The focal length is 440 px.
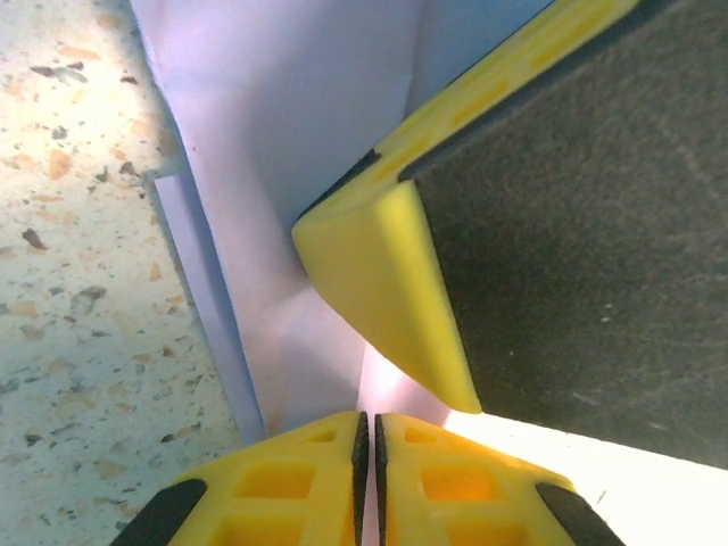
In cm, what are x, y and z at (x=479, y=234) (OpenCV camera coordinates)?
(1.2, -0.4, 4.6)

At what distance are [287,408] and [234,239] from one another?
3.6 centimetres

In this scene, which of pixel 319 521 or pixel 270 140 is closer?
pixel 319 521

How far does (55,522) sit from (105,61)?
7.7 cm

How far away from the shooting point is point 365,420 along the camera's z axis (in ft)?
0.283

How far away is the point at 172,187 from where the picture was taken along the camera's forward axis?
0.248 ft

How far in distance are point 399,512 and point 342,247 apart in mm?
35

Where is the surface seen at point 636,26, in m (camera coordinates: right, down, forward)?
(0.021, -0.019, 0.033)

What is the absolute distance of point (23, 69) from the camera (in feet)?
0.215

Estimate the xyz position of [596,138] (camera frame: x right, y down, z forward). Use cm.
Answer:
(2.0, -1.2, 3.8)

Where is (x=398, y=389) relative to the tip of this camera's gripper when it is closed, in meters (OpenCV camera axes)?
(0.007, -0.008, 0.006)

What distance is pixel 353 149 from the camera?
0.087 meters

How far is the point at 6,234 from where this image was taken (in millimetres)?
67

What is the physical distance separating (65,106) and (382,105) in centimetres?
5.5

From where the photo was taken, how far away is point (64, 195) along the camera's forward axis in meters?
0.070

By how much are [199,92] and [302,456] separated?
6.2 cm

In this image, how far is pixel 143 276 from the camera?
2.98 inches

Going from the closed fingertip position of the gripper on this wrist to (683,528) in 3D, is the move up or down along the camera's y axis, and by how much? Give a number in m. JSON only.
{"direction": "down", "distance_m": 0.055}

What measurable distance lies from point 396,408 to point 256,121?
0.067 metres

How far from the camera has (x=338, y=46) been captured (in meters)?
0.083

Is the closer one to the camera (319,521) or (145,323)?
(319,521)

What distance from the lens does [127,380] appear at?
0.252 feet

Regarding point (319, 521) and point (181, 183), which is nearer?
point (319, 521)

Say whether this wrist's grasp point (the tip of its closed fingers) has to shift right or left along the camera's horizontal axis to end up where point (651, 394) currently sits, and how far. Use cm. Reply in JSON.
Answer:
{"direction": "right", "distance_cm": 3.2}

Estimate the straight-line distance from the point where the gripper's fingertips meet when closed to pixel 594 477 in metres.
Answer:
0.081
